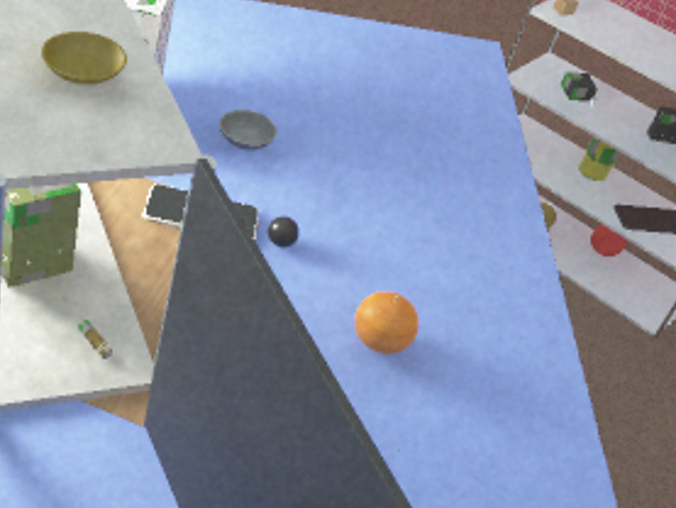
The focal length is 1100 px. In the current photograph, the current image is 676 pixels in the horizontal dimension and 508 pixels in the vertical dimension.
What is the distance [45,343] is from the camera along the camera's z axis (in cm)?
117.7

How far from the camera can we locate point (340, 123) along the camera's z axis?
1639 mm

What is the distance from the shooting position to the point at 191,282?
0.889m

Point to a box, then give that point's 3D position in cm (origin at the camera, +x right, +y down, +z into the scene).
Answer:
(40, 233), at (-33.1, -2.2, 119.0)

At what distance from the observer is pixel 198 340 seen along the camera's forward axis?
0.893 m

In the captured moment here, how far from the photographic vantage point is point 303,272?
1.383 m

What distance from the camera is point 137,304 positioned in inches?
50.05

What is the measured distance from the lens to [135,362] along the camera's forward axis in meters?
1.190

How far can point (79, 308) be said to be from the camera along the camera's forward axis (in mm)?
1226
